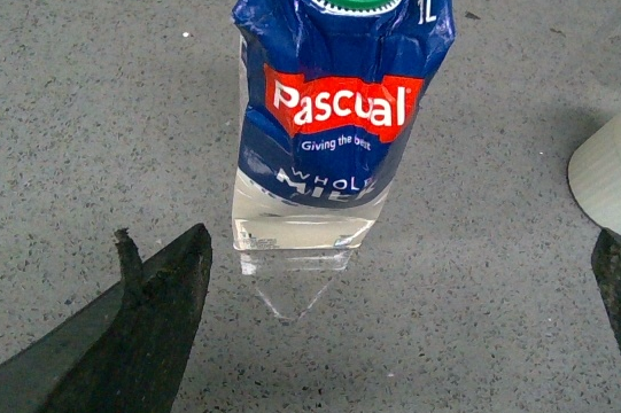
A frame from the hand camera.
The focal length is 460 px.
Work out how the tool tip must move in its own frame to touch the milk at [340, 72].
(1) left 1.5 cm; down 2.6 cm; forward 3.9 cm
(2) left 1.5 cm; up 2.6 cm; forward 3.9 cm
2
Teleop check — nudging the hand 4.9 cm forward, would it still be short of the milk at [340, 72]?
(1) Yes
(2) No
2
